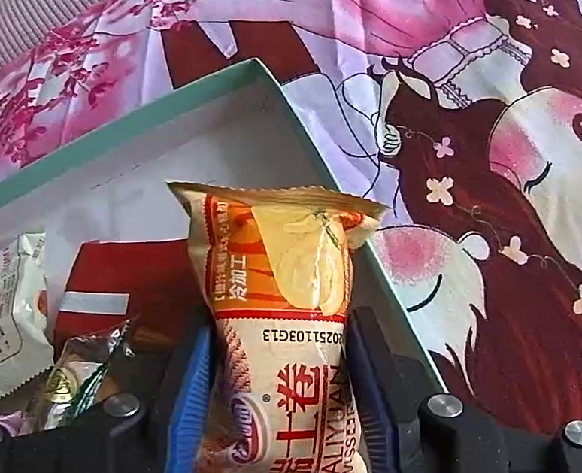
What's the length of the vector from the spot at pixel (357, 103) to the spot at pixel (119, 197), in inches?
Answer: 4.9 in.
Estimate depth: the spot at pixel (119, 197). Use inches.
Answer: 8.5 in.
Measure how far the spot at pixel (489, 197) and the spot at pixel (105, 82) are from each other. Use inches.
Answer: 9.3 in.
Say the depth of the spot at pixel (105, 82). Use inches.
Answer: 10.6 in.
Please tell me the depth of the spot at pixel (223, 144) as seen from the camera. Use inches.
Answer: 8.5 in.
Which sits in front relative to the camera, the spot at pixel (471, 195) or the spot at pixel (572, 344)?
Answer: The spot at pixel (572, 344).
